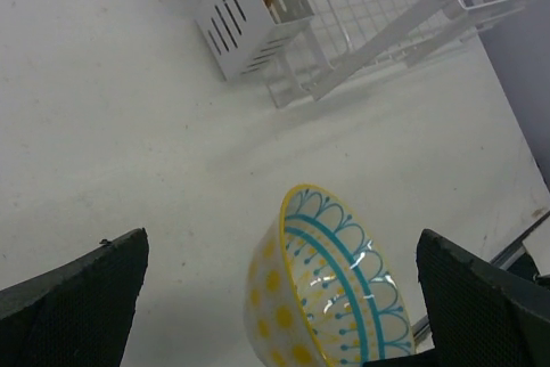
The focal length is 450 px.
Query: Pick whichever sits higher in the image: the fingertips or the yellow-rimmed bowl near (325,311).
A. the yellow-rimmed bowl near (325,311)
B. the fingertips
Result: B
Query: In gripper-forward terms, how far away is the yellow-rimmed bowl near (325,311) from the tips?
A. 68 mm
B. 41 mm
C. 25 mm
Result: B
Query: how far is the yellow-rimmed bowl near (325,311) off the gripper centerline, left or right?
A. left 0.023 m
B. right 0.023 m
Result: B
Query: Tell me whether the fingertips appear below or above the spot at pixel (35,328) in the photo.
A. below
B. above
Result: B
